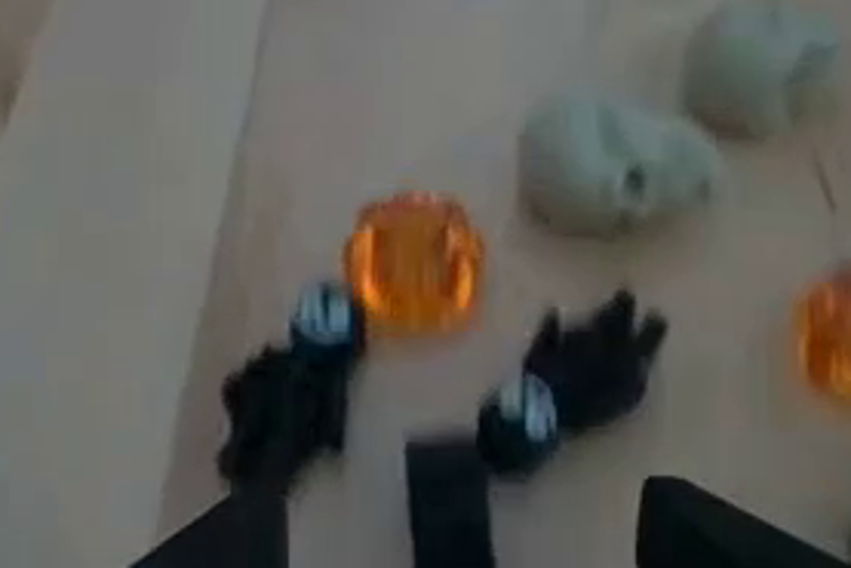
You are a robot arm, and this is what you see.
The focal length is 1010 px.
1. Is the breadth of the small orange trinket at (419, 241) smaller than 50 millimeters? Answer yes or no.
Yes.
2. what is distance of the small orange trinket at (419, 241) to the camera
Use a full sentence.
In this image, the depth of the small orange trinket at (419, 241) is roughly 16.5 centimeters.
